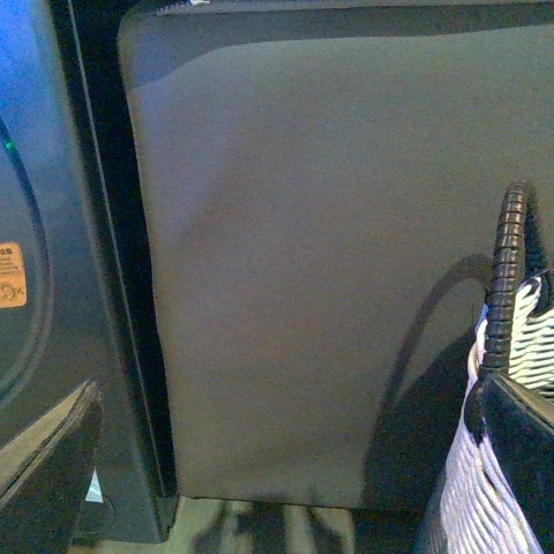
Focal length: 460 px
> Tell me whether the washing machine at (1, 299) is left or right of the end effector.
Left
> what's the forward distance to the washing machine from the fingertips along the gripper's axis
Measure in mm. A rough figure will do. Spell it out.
Two hundred forty-three millimetres
